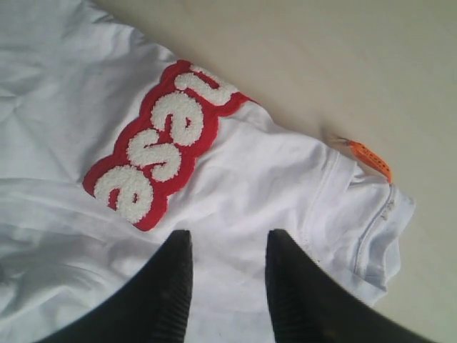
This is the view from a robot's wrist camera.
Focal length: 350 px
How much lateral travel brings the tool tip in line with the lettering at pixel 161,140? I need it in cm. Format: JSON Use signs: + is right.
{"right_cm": -5.1}
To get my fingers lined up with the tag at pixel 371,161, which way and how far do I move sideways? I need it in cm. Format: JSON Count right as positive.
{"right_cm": 12.8}
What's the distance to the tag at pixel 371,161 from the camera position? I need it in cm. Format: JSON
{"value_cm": 31.3}
